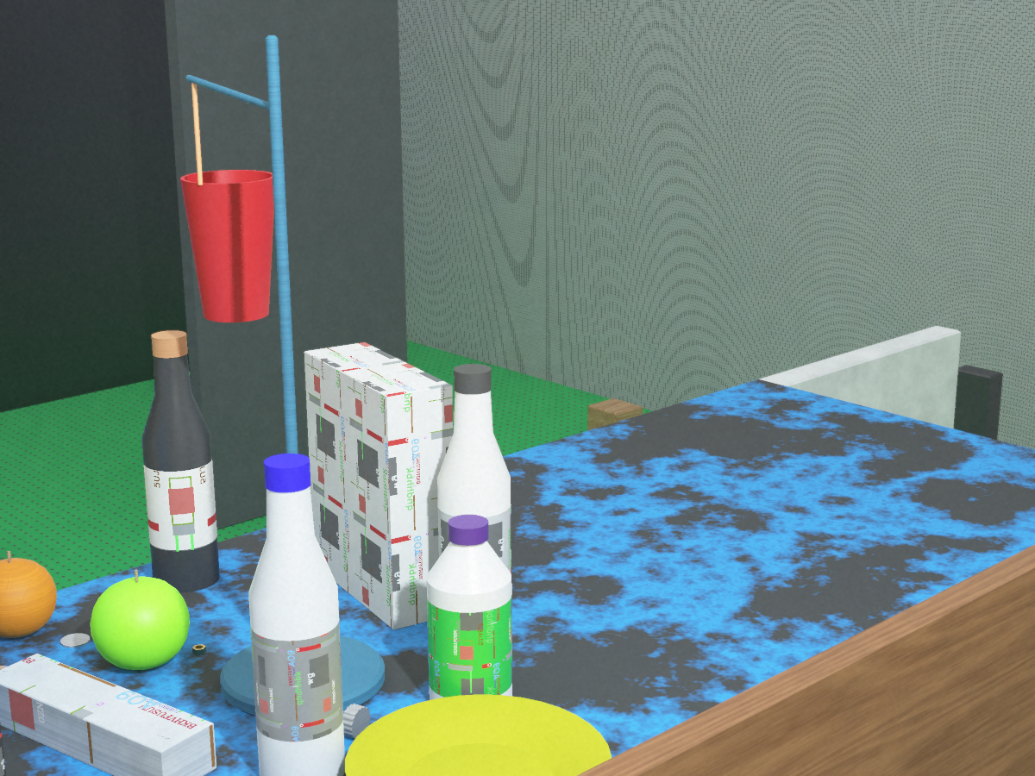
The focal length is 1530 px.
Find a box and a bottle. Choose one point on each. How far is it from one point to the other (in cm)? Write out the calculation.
Box: pixel (377, 474), depth ≈ 127.5 cm
Bottle: pixel (178, 474), depth ≈ 134.1 cm
Difference in the image plane ≈ 18.0 cm
Depth difference = 134.1 − 127.5 = 6.6 cm
Distance = √(difference in the image plane² + depth difference²) = √(18.0² + 6.6²) = 19.2 cm
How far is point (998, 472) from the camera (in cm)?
166.6
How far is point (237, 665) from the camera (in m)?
1.204
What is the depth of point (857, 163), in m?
3.967
